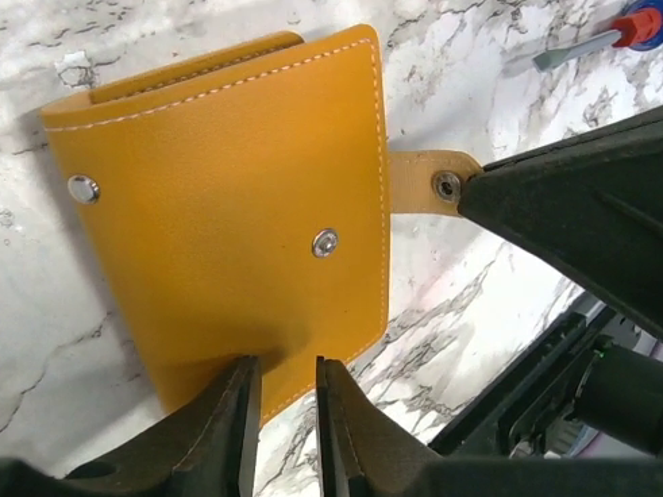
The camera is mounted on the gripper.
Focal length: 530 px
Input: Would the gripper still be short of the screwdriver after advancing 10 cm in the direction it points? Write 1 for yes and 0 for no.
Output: 1
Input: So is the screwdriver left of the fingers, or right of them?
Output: Hmm, right.
